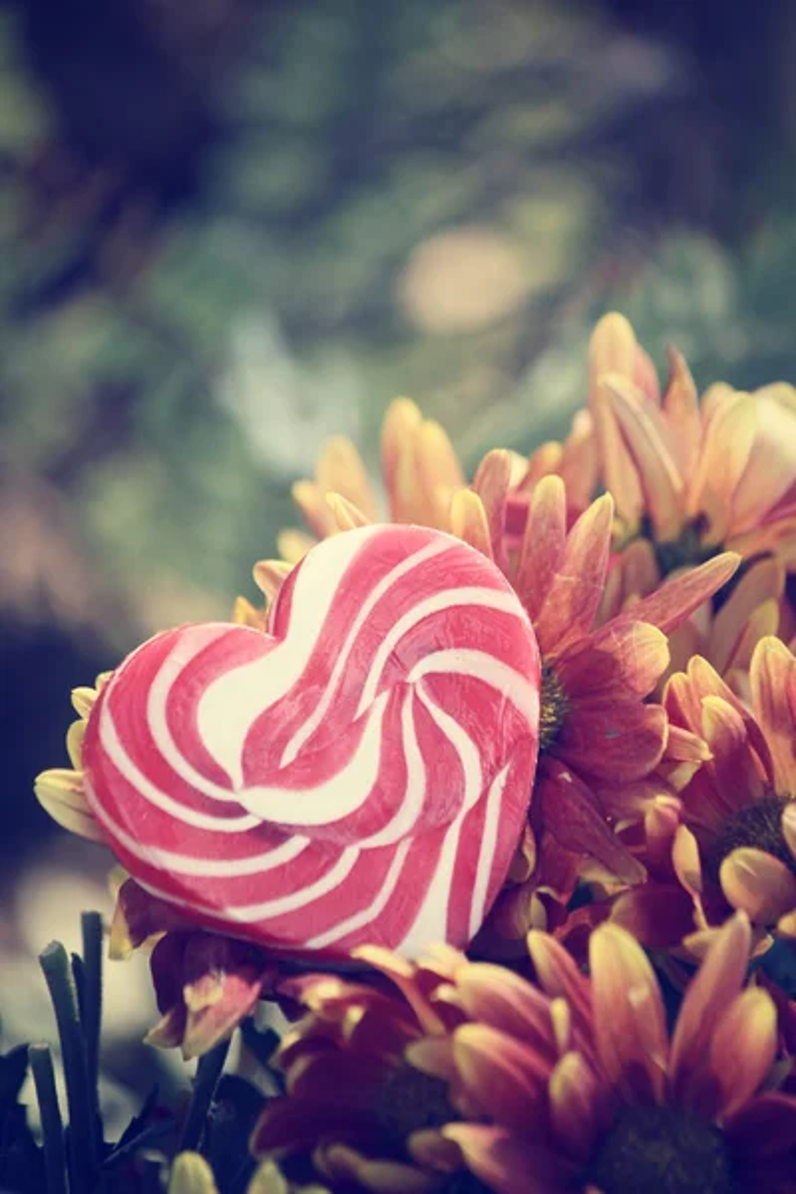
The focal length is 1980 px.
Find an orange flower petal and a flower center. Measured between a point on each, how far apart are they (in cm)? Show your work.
Orange flower petal: pixel (605, 422), depth ≈ 30.0 cm
Flower center: pixel (661, 1155), depth ≈ 23.2 cm
Difference across the image ≈ 9.2 cm
Depth difference = 30.0 − 23.2 = 6.8 cm
Distance = √(difference across the image² + depth difference²) = √(9.2² + 6.8²) = 11.4 cm
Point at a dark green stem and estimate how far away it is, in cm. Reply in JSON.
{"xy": [92, 997], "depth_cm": 26.5}
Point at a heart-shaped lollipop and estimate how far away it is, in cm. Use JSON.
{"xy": [331, 753], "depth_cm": 25.2}
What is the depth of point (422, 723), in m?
0.255
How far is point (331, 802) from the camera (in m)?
0.249
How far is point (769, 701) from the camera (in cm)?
25.6
